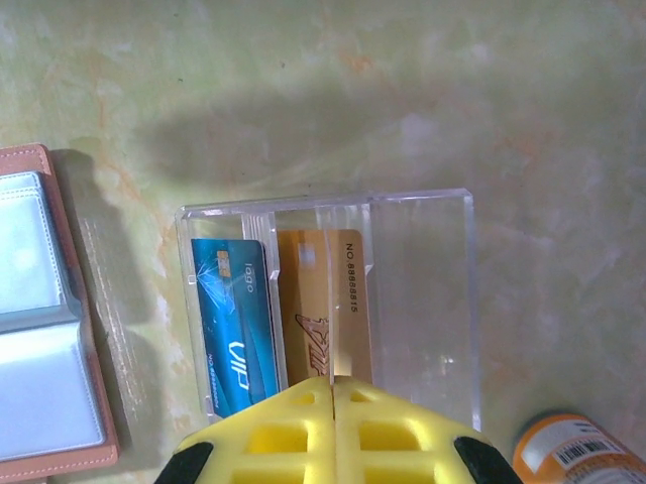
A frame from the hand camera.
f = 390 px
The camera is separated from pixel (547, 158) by 0.190 m.
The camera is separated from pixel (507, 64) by 0.184 m.
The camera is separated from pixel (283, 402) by 0.077 m.
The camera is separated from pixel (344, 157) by 0.187 m.
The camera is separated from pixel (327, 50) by 0.181 m.
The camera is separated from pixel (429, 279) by 0.195 m.
